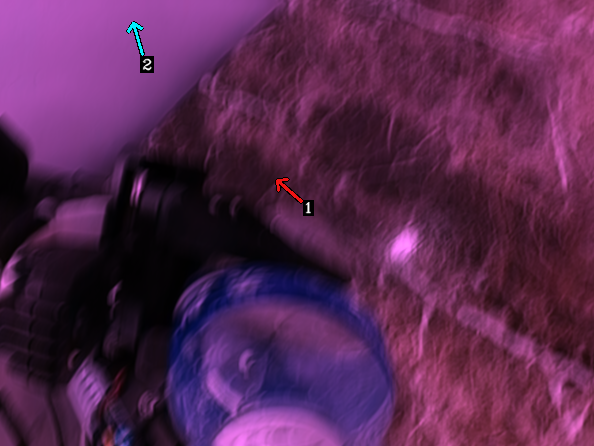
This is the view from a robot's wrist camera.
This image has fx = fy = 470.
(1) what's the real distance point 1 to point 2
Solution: 24.2 cm.
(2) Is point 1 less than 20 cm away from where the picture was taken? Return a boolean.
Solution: False
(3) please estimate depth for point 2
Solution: 45.3 cm.
